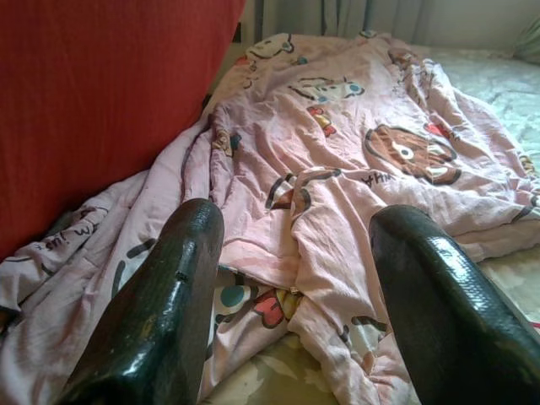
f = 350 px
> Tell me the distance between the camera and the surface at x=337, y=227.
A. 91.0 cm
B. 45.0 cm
B
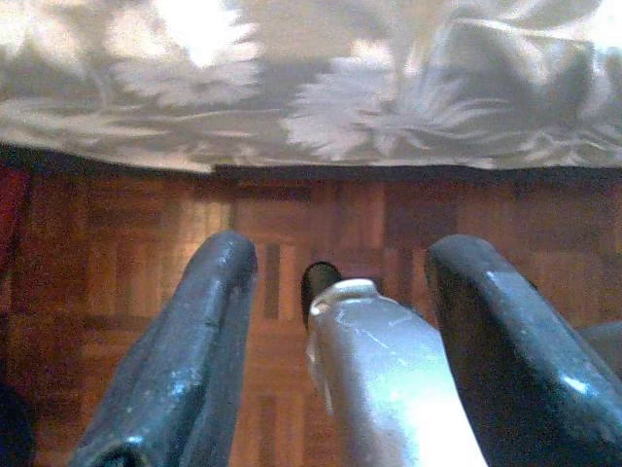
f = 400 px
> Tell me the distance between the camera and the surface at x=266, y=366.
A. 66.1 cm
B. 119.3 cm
A
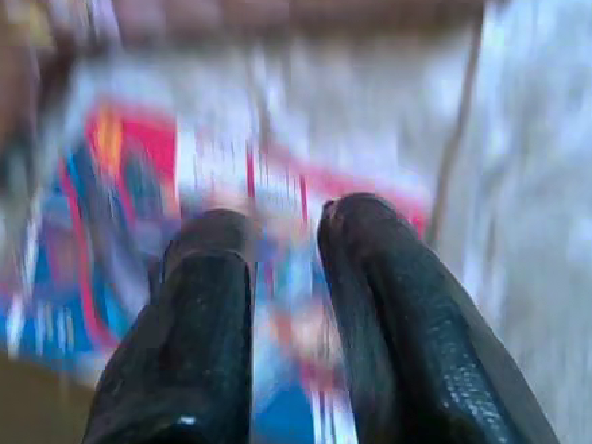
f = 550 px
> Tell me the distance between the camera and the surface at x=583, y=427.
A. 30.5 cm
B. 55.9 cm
A
